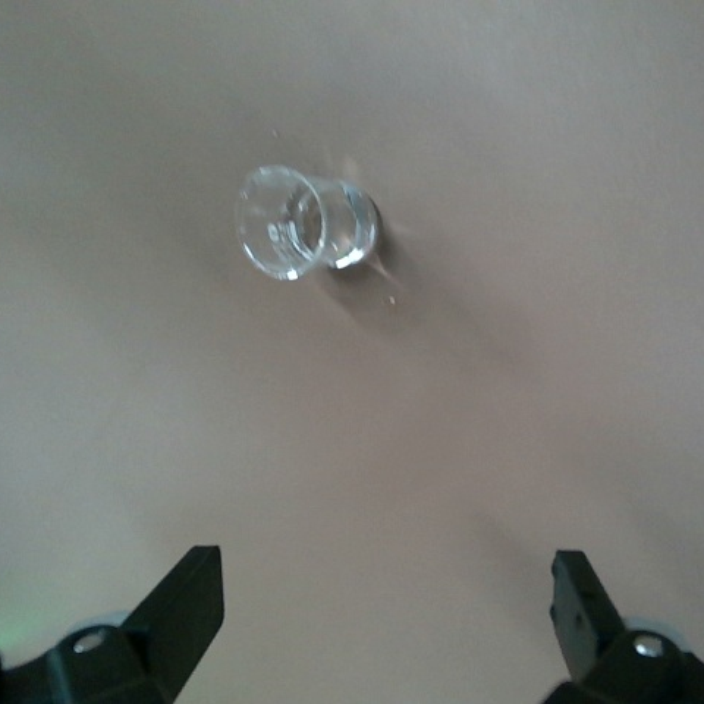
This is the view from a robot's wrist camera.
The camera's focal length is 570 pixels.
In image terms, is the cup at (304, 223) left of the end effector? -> Yep
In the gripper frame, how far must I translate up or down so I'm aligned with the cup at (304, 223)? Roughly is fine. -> For the arm to point straight at the cup at (304, 223), its up/down shift in the gripper's own frame is 4 inches up.
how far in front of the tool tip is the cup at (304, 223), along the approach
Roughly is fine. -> Along where the gripper points, the separation between its tips and the cup at (304, 223) is 6 inches.
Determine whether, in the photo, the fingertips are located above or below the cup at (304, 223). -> The fingertips appear below the cup at (304, 223) in the photo.
